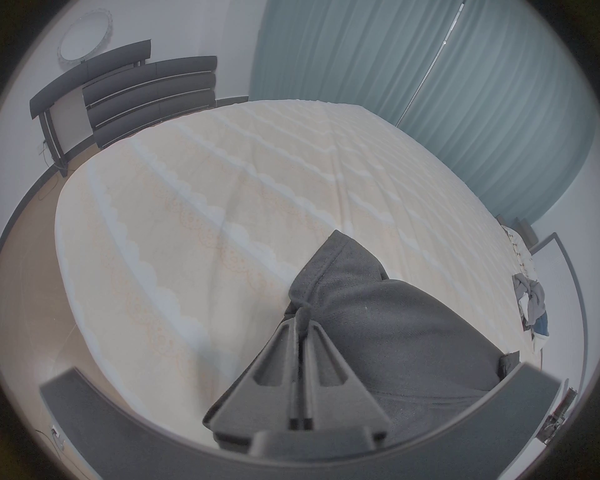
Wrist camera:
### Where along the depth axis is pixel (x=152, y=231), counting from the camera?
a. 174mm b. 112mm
b. 112mm

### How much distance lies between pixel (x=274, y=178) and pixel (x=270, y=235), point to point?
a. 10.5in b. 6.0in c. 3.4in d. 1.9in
c. 3.4in

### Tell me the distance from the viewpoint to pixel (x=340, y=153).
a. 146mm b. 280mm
b. 280mm

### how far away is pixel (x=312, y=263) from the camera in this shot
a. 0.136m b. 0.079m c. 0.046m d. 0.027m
a. 0.136m

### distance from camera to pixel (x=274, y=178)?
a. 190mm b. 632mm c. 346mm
a. 190mm

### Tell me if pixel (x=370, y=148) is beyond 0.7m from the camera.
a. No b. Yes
a. No

